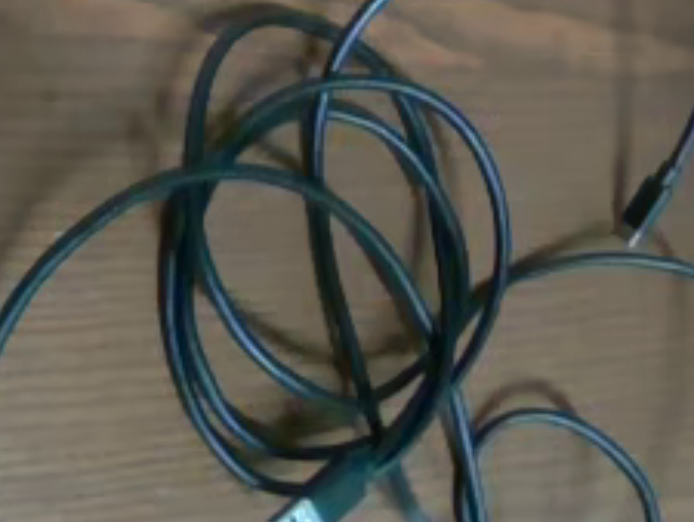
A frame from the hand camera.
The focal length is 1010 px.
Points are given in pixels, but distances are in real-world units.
The estimated distance from pixel x=461, y=13 to pixel x=664, y=88 is 0.110 m.
The image puts pixel x=439, y=217 at a depth of 0.333 m.
Seen from the camera, pixel x=479, y=248 lies at a depth of 0.357 m.
The camera is separated from pixel x=405, y=162 by 0.327 m.
Between pixel x=131, y=193 and pixel x=405, y=162, the distance is 0.100 m.
